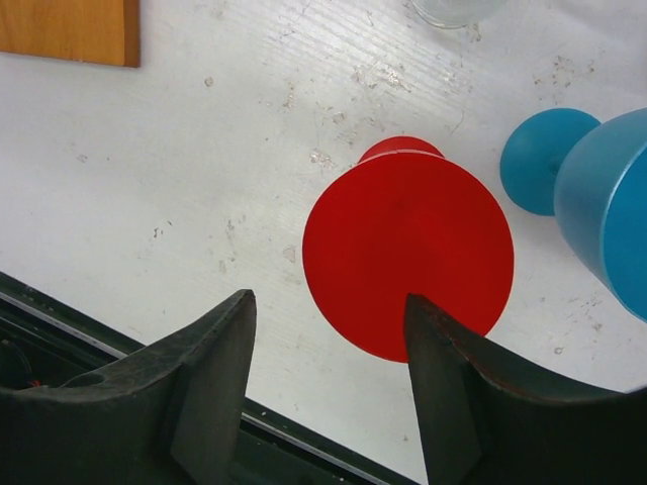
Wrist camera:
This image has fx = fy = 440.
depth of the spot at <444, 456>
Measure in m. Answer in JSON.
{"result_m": 0.09}
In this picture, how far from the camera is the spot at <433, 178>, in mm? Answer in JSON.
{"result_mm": 158}
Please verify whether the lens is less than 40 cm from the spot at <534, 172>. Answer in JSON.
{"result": true}
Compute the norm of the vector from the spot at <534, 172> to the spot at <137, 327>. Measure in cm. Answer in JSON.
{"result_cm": 35}
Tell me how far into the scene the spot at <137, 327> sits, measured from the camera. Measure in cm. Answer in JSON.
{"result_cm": 40}
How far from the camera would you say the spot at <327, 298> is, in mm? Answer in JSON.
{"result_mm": 177}
